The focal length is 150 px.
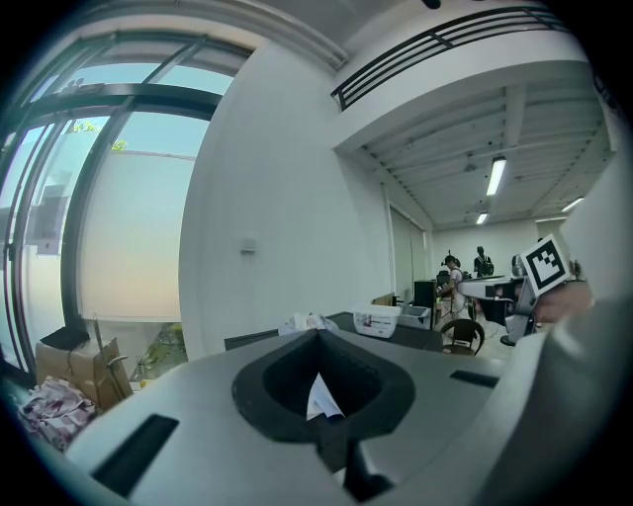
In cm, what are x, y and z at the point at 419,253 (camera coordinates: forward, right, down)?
(391.2, 316.0, -8.1)

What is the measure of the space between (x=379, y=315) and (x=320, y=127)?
1.899 metres

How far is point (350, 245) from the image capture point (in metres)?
1.500

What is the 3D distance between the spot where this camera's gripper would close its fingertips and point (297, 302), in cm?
99.1

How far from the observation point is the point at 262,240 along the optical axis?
92.2 centimetres

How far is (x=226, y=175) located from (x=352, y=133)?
1.296 m

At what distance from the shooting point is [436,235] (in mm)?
4133

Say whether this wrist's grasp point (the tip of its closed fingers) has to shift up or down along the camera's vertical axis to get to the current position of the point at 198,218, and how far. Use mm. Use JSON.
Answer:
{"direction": "up", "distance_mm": 256}

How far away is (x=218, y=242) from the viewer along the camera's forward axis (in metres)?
0.750

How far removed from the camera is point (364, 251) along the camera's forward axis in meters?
1.673

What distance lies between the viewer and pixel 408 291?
3174 mm

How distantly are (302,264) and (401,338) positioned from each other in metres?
0.810

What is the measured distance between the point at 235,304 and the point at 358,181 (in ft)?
6.123

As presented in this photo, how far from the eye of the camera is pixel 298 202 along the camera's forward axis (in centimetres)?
112.1

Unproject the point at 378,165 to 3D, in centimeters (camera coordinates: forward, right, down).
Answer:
(199.6, 99.6, -140.5)

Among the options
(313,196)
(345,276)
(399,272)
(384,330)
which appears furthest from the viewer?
(399,272)

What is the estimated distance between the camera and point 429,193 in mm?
2705

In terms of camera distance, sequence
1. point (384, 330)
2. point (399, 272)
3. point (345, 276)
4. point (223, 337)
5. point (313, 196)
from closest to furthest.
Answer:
1. point (384, 330)
2. point (223, 337)
3. point (313, 196)
4. point (345, 276)
5. point (399, 272)

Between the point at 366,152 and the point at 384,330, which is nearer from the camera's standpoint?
the point at 384,330

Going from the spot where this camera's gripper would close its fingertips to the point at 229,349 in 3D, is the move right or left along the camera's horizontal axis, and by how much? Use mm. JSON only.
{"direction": "left", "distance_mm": 270}

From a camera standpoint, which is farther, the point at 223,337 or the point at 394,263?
the point at 394,263

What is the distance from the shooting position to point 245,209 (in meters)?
0.862

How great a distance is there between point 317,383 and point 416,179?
3320 mm

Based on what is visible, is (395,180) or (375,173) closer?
(375,173)

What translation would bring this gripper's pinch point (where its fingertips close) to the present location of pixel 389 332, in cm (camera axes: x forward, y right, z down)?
(31.9, 23.9, 19.8)

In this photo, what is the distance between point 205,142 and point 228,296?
0.977m

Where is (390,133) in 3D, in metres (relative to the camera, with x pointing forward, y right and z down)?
(1.437, 0.954, -1.533)
